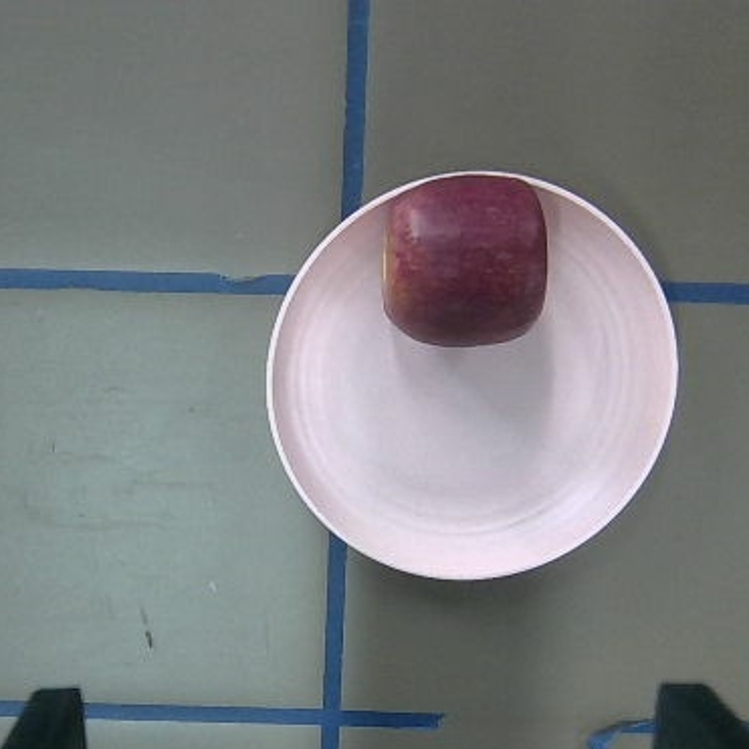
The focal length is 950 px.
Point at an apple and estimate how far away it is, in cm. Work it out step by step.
Position in the image: (465, 261)
Opposite edges: (464, 176), (464, 346)
Apparent size = 346 - 176 = 170 px
Real size ≈ 7.1 cm
Distance = focal length * real size / apparent size = 950 * 7.1 / 170 = 39.7 cm
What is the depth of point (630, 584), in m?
0.506
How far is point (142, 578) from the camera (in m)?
0.511
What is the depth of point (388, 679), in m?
0.523
